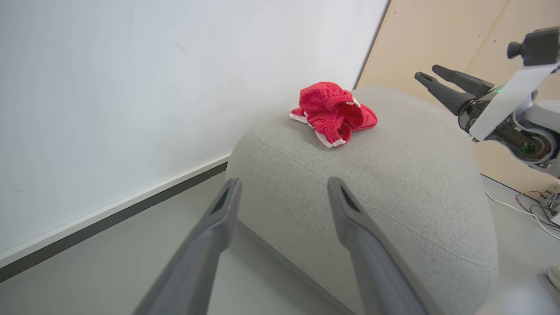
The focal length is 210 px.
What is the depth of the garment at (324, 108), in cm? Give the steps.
Real size: about 14.1 cm
Endpoints: (301, 90), (353, 131)
Apparent size = sqrt((353 - 301)^2 + (131 - 90)^2) = 66 px
Depth = focal length * real size / apparent size = 210 * 14.1 / 66 = 44.9 cm
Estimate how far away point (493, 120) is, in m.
0.23
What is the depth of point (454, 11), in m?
1.13
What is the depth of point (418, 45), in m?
1.31
